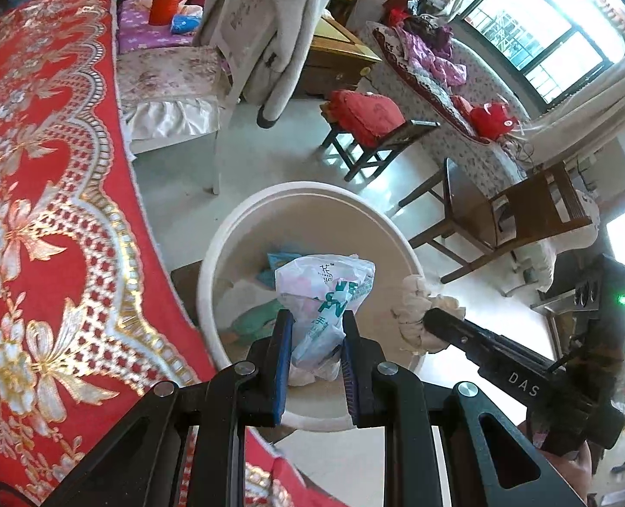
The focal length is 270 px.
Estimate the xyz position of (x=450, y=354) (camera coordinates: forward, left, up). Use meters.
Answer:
(1.219, -0.743, -0.543)

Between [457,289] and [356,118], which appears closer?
[356,118]

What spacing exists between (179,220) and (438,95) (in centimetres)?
199.4

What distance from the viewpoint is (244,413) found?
0.201ft

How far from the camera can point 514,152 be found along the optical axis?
1653mm

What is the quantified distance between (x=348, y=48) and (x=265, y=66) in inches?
42.88

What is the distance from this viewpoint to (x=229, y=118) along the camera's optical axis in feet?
2.33

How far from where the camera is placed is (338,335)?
110 mm

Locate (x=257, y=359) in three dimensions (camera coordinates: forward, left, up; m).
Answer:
(0.084, 0.019, -0.036)

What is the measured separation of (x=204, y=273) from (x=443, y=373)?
1.35m

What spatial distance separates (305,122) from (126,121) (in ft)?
3.66

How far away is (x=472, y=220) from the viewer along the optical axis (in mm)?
1039

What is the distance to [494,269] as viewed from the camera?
1.74 meters

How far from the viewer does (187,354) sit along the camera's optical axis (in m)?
0.15

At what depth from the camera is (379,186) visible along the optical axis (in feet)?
4.90

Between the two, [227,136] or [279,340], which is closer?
[279,340]
